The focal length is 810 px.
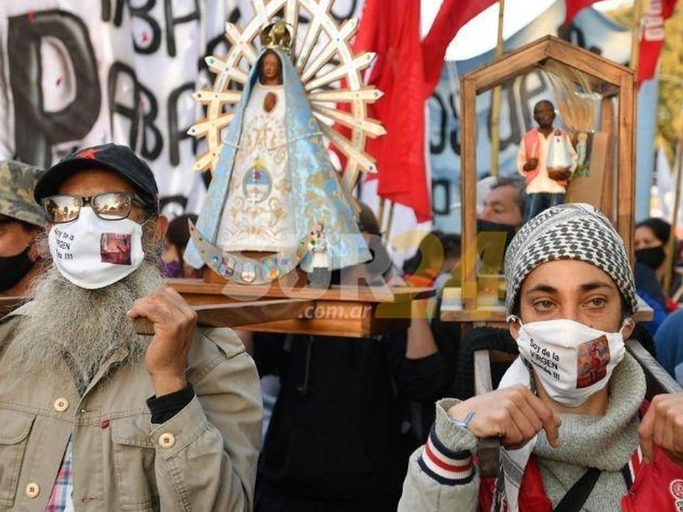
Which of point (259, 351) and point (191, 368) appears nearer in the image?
point (191, 368)

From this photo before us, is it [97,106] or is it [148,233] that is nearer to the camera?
[148,233]

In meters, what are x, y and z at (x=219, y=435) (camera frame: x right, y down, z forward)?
(-0.29, 0.43, 1.92)

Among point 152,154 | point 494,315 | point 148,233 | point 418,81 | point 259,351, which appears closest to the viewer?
point 148,233

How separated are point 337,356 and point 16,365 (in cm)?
152

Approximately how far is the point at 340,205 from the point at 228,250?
44cm

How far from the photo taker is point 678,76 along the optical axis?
2349 cm

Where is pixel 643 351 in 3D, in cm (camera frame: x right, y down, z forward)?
(81, 26, 214)

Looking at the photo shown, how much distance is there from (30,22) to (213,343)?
18.0 ft

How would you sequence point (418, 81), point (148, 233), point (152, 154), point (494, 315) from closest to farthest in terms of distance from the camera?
point (148, 233)
point (494, 315)
point (418, 81)
point (152, 154)

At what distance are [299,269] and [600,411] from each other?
1205mm

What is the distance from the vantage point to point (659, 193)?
45.8 feet

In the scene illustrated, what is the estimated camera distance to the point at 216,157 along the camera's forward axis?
3134mm

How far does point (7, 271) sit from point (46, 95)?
4.45 m

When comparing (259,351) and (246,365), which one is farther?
(259,351)

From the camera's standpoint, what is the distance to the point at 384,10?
20.8ft

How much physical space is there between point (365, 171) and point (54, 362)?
1441mm

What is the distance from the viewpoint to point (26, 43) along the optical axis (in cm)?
666

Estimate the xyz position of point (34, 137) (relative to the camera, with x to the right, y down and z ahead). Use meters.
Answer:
(-2.51, -0.97, 6.72)

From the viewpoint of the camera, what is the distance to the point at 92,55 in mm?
6954

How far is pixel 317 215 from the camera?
286cm

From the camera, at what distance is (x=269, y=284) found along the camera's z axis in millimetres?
2786

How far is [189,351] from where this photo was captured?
213 centimetres
